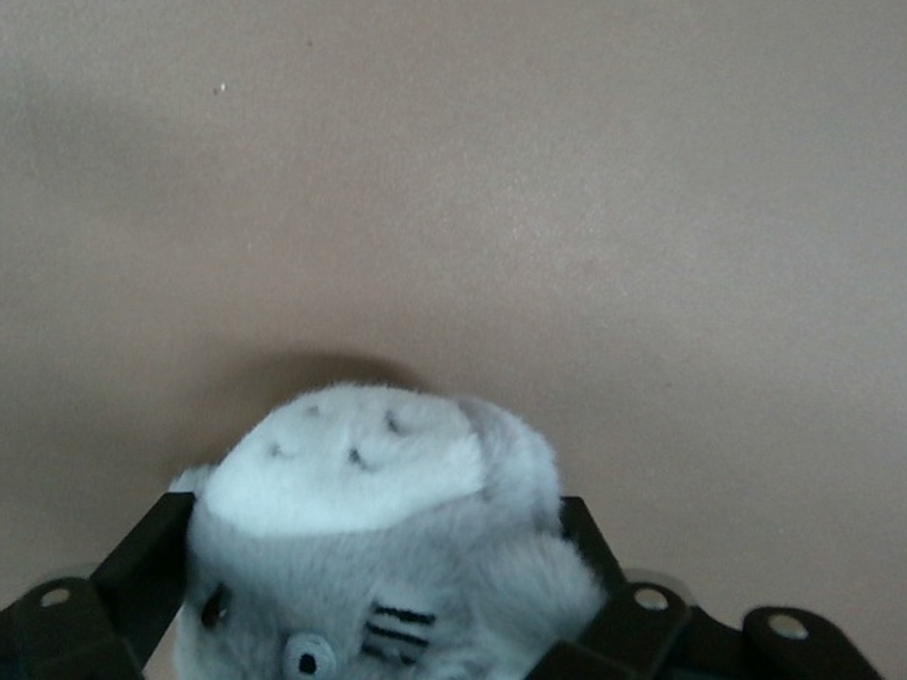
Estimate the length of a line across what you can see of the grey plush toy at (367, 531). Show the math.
Physical size ≈ 7.6 cm
Edges: (190, 531), (558, 531)
Apparent size = 558 - 190 = 368 px
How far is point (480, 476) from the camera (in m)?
0.12
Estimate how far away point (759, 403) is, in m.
0.20
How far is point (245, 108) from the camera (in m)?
0.16
